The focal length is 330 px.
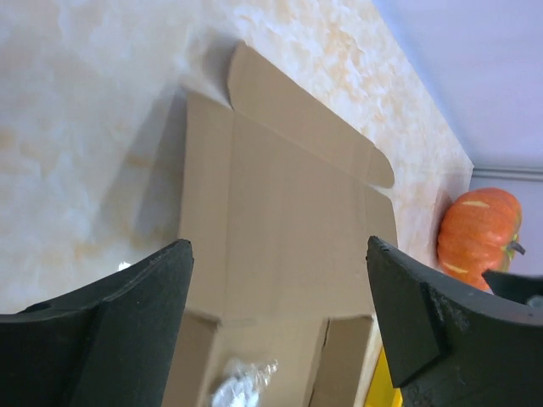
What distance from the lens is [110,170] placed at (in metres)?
0.23

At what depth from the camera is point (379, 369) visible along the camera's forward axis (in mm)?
594

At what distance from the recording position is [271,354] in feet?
1.26

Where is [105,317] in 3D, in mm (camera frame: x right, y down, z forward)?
(-40, 27, 77)

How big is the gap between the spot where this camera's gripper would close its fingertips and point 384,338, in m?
0.06

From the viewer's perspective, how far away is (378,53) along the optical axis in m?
0.46

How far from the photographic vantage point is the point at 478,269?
2.193ft

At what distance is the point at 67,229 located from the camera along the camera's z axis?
0.713 feet

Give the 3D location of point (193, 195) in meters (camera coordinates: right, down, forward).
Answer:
(-0.059, -0.006, 0.236)

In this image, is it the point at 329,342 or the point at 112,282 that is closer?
the point at 112,282

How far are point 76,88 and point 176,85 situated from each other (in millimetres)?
72

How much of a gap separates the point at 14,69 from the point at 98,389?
196mm

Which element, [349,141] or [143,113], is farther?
[349,141]

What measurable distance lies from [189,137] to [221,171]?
37 millimetres

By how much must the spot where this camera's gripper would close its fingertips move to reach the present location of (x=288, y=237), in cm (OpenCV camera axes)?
(1.1, 1.4, 17.4)

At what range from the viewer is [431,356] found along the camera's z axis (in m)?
0.09

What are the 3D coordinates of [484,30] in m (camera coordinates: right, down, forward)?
(0.289, -0.240, 0.453)

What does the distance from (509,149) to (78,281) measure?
2.959ft

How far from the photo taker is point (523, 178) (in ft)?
2.81

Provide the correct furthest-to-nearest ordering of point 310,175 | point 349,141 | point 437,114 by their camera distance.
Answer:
point 437,114 → point 349,141 → point 310,175

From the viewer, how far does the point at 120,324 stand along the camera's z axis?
85 mm

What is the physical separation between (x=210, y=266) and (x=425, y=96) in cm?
53.5

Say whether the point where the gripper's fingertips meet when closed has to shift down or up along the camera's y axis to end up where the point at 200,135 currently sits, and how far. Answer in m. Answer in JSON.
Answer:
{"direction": "up", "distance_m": 0.071}

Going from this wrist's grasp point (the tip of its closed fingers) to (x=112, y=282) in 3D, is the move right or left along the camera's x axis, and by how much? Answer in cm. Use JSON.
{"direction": "left", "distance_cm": 4.8}

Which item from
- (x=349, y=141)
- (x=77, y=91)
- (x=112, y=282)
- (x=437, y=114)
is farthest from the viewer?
(x=437, y=114)

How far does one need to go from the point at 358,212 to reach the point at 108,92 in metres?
0.33

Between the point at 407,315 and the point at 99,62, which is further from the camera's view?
the point at 99,62
